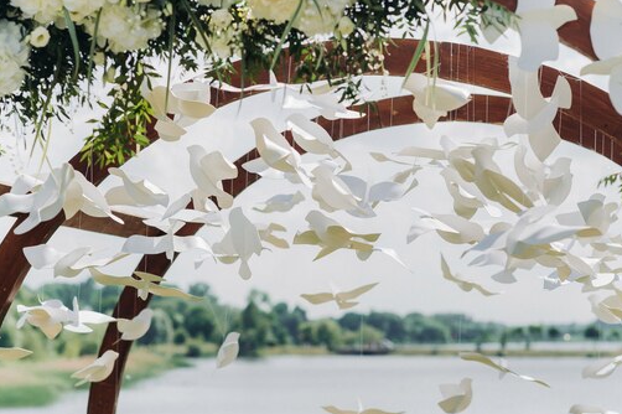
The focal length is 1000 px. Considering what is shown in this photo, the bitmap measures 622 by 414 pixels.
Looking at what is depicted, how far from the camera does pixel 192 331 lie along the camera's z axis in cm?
1895

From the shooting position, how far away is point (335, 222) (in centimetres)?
306

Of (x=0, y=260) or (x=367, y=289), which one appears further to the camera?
(x=0, y=260)

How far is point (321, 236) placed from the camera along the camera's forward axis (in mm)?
3021

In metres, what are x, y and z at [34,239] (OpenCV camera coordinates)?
(-1.40, 0.17, 5.08)

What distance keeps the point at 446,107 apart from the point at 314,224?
54 cm

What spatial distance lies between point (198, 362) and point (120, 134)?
16734 millimetres

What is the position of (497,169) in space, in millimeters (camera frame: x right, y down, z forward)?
(497, -101, 2663)

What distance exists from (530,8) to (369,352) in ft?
72.2

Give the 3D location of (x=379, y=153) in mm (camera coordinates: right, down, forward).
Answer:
(233, -183, 3386)

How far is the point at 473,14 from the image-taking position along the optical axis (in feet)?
8.14

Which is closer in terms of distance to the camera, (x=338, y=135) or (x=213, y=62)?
(x=213, y=62)

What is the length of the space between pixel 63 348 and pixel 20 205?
19.7 meters

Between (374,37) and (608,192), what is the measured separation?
187 centimetres

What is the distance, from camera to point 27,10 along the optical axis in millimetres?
2525

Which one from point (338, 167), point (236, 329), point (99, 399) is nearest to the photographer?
point (338, 167)

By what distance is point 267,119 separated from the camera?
2.93 meters

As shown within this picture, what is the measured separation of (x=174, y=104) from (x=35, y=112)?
397 millimetres

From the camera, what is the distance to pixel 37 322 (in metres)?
3.34

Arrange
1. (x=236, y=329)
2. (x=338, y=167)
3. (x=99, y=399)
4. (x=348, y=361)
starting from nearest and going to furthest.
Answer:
(x=338, y=167) < (x=99, y=399) < (x=236, y=329) < (x=348, y=361)

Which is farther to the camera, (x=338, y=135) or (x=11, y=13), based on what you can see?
(x=338, y=135)

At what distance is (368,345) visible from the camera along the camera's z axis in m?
23.0

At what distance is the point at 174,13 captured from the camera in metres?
2.57
